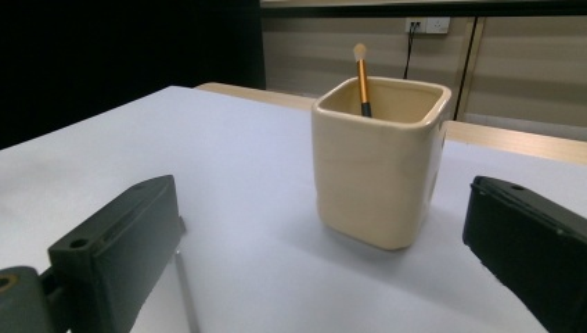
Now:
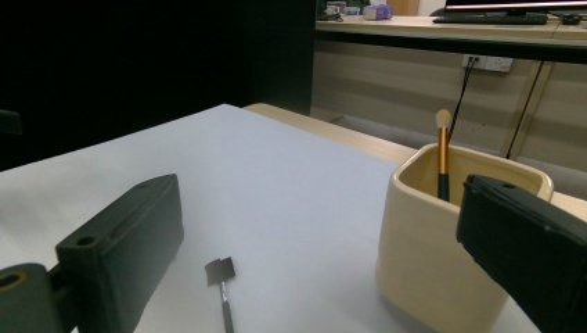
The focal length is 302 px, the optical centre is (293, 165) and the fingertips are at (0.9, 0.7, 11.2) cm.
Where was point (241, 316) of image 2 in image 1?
[193, 264]
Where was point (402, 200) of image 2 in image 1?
[325, 125]
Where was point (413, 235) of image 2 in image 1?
[338, 156]
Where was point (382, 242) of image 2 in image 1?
[315, 172]
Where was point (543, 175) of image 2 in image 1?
[445, 89]
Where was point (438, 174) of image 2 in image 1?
[361, 103]
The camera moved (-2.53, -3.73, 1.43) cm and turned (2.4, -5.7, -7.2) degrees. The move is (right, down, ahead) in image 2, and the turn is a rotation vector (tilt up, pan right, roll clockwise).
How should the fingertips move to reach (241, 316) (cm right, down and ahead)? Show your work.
Match in image 1: (193, 264)
Lens distortion: small
Without the rotation = (193, 264) rotated by (-2.4, 5.7, 7.2) degrees = (212, 264)
Shift in y = 264 - 316 = -52 px
Pixels from centre = 264 - 165 = 99 px
Depth = (focal length * move down - pixels from centre * move ahead) / shift = (302 * (-3.73) - 99 * 1.43) / (-52) = (-1126.46 - 141.57) / (-52) = -1268.03 / (-52) = 24.4 cm
Right of the camera = (x - centre x) * depth / focal length = (241 - 293) * 24.4 / 302 = -4.2 cm
Down from the camera = (y - centre y) * depth / focal length = (316 - 165) * 24.4 / 302 = 12.2 cm
Offset = (right, down, depth) - fingertips = (-4.2, 12.2, 24.4) - (0.9, 0.7, 11.2) = (-5.1, 11.5, 13.2) cm
Between the fingers? no
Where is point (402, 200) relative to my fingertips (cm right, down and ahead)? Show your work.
Match in image 1: (325, 125)
Lens distortion: small
Without the rotation = (325, 125) rotated by (-2.4, 5.7, 7.2) degrees = (360, 144)
Shift in y = 144 - 200 = -56 px
Pixels from centre = 144 - 165 = -21 px
Depth = (focal length * move down - pixels from centre * move ahead) / shift = (302 * (-3.73) - (-21) * 1.43) / (-56) = (-1126.46 - (-30.03)) / (-56) = -1096.43 / (-56) = 19.6 cm
Right of the camera = (x - centre x) * depth / focal length = (402 - 293) * 19.6 / 302 = 7.1 cm
Down from the camera = (y - centre y) * depth / focal length = (200 - 165) * 19.6 / 302 = 2.3 cm
Offset = (right, down, depth) - fingertips = (7.1, 2.3, 19.6) - (0.9, 0.7, 11.2) = (6.2, 1.6, 8.4) cm
Between the fingers? no
